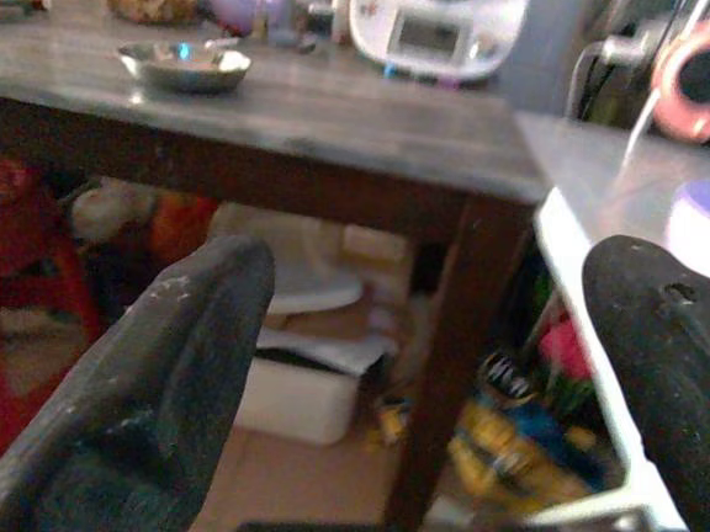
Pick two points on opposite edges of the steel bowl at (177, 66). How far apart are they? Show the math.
True size: about 12.2 cm
Endpoints: (121, 60), (245, 74)
Apparent size = sqrt((245 - 121)^2 + (74 - 60)^2) = 125 px
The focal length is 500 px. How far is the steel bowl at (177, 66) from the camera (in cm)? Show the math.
Distance = focal length * true size / apparent size = 500 * 12.2 / 125 = 48.8 cm
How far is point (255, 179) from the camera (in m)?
0.49
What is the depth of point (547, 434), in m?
0.81
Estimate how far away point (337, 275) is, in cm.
95.5
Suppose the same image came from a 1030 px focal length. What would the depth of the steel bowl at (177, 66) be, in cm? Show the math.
Distance = focal length * true size / apparent size = 1030 * 12.2 / 125 = 100.5 cm
